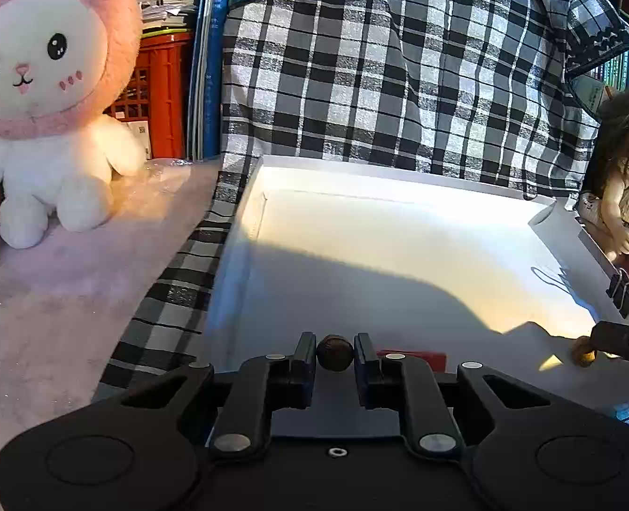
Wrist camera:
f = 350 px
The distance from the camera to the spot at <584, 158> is 29 cm.
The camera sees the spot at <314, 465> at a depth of 5 cm.
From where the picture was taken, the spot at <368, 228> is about 27 cm away.
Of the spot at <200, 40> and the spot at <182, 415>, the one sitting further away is the spot at <200, 40>.
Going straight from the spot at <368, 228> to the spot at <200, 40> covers 24 cm.
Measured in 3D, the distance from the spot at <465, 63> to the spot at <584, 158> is 18 cm.
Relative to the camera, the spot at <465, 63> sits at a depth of 27 cm.
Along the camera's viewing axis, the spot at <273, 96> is 27 cm out.
